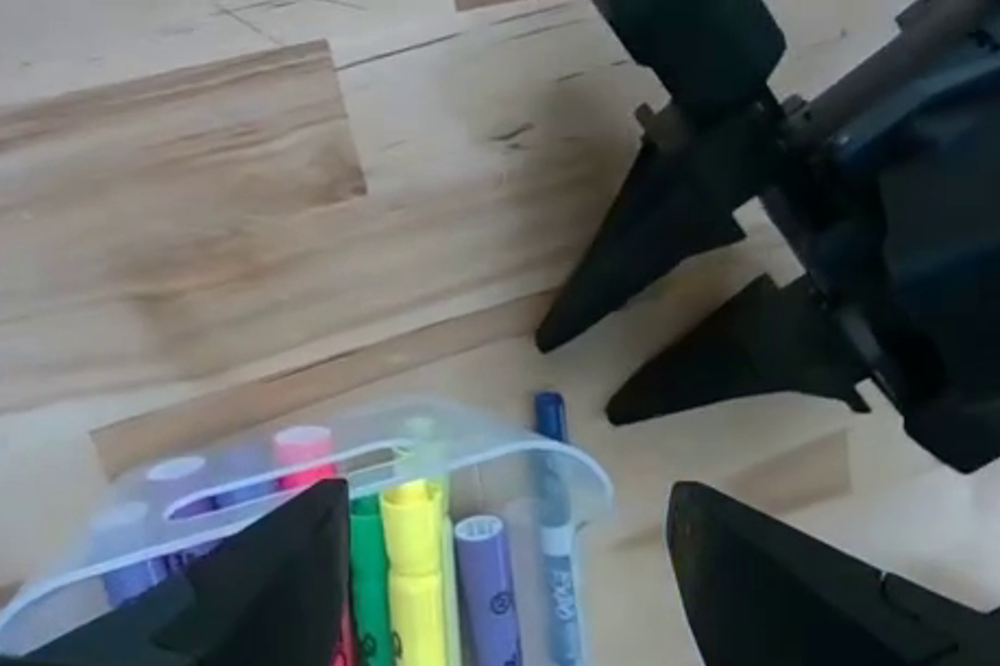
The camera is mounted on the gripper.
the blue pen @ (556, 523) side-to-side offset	2.6 cm right.
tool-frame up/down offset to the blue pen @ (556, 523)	7.9 cm down.
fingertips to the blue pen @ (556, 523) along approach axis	13.6 cm.
